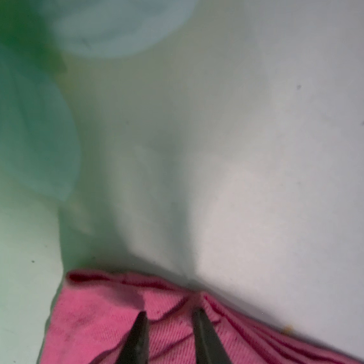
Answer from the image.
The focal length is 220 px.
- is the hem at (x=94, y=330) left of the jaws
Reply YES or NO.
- YES
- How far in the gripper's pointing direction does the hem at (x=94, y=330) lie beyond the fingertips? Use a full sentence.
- Along the tool axis, the hem at (x=94, y=330) sits beyond the tool tip by 0.4 inches.
